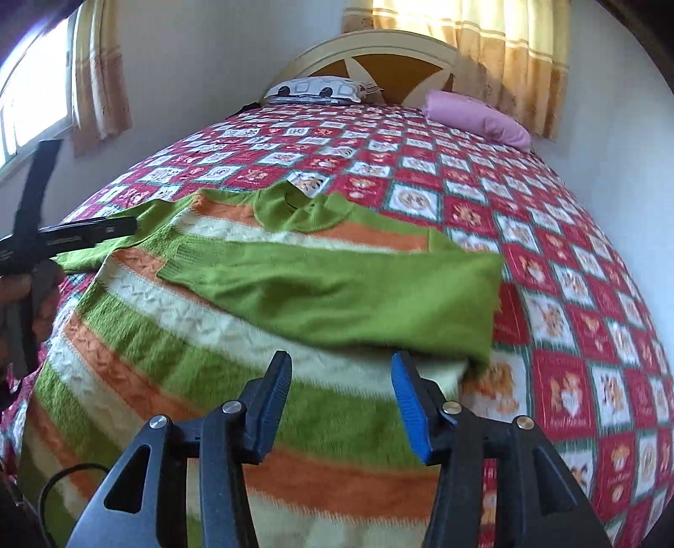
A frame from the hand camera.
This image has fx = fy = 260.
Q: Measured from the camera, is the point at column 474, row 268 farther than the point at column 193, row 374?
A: yep
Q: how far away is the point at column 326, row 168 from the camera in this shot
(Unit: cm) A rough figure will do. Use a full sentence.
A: The distance between the lens and the point at column 326, row 168 is 45 centimeters.
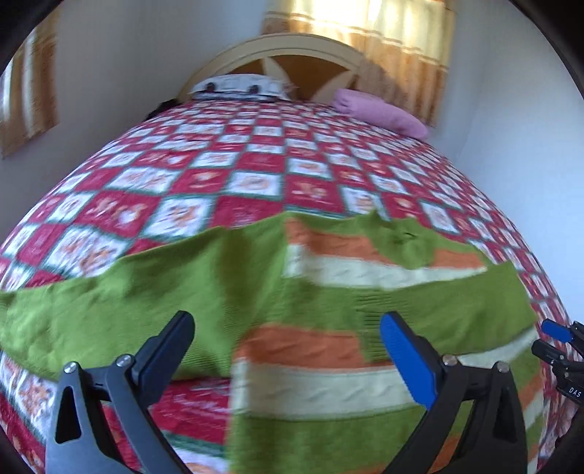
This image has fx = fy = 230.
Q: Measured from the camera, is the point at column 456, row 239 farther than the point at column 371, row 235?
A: yep
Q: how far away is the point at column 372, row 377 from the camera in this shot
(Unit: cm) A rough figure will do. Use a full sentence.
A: The distance between the lens and the point at column 372, row 377 is 15 centimeters.
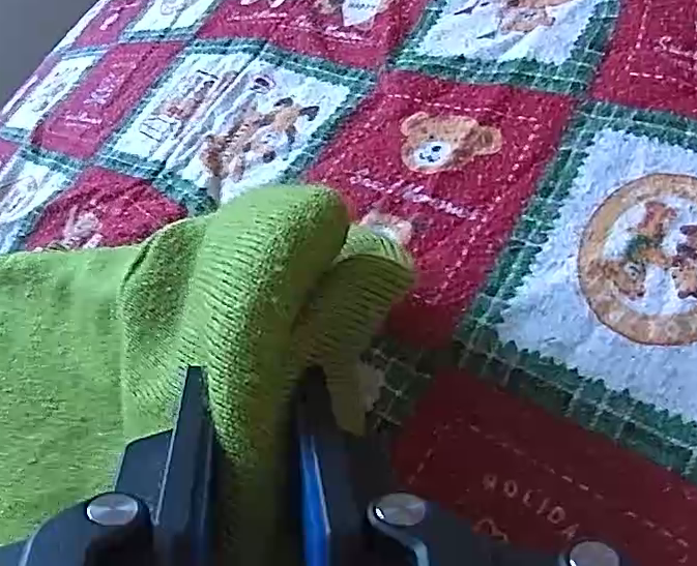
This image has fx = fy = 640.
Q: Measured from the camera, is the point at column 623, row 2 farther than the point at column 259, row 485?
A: yep
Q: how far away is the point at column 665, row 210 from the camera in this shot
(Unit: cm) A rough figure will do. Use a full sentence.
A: The distance between the lens and the point at column 665, row 210 is 16 centimeters.
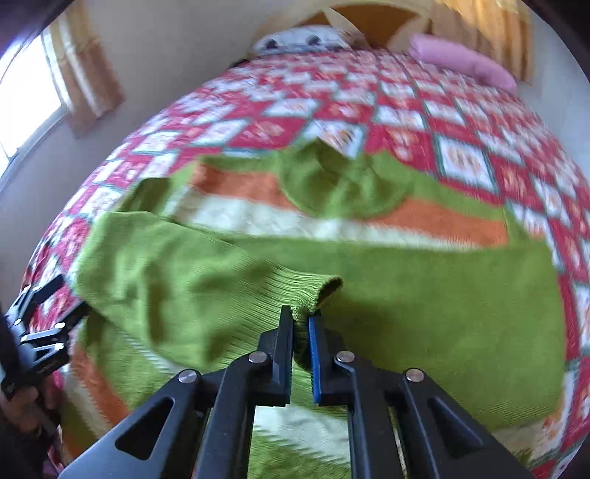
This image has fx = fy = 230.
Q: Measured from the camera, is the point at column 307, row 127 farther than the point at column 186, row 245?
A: yep
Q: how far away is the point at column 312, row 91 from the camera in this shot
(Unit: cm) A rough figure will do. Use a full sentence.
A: The distance between the lens and the point at column 312, row 91 is 39 centimeters.
